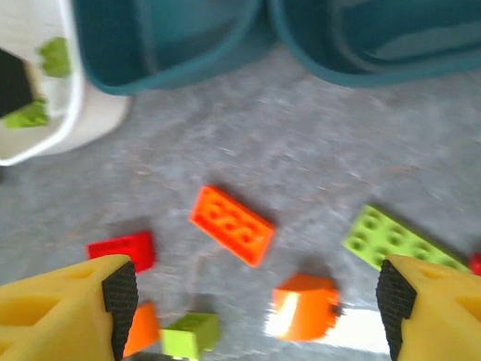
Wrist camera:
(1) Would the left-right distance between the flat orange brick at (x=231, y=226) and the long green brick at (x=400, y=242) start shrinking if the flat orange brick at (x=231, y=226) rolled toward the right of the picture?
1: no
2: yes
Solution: 2
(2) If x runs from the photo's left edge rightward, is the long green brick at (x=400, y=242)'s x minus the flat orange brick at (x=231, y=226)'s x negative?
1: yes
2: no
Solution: 2
